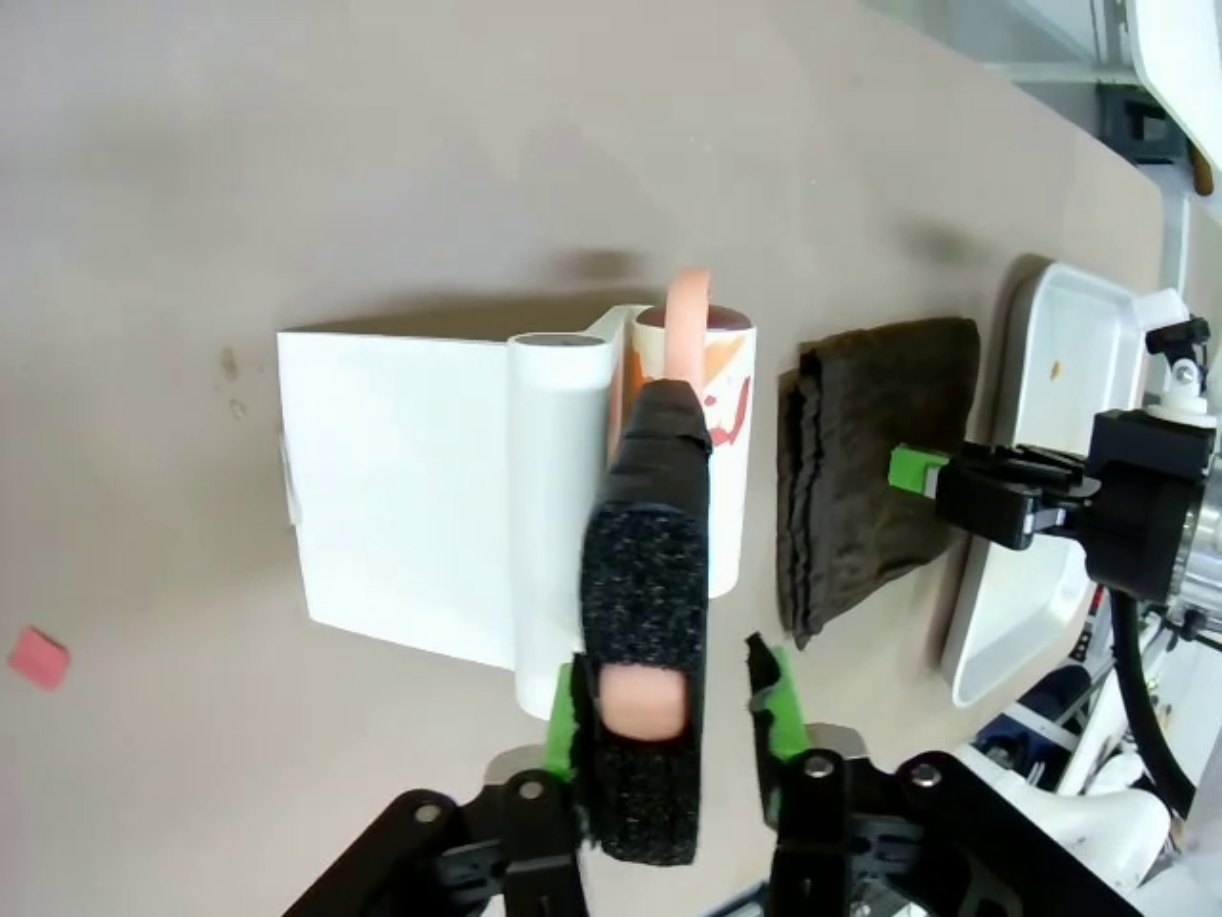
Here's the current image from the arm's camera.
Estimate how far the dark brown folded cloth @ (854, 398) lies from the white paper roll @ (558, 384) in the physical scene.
The distance separating the white paper roll @ (558, 384) and the dark brown folded cloth @ (854, 398) is roughly 220mm.

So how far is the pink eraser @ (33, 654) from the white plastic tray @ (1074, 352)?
Measured in 3D, the distance from the pink eraser @ (33, 654) to the white plastic tray @ (1074, 352) is 705mm.

